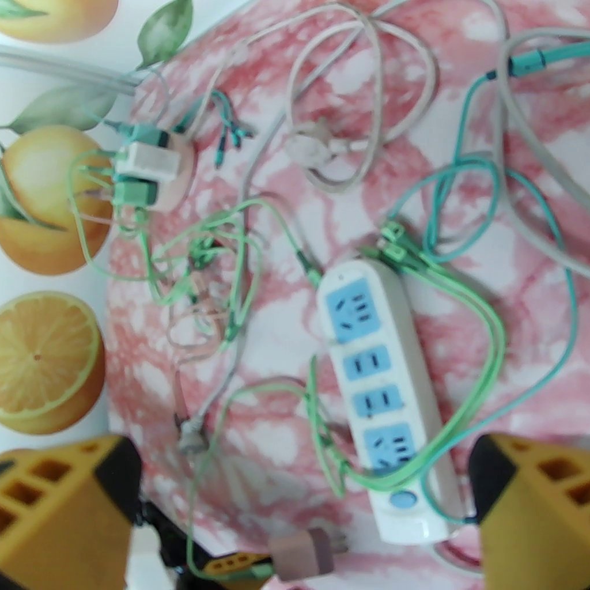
What depth does the camera see the white power strip at x=377, y=359 at?
[1] 0.22 m
[2] 0.11 m
1
How far to the side of the end effector does the white power strip at x=377, y=359 lie?
[1] left 0.04 m
[2] right 0.04 m
2
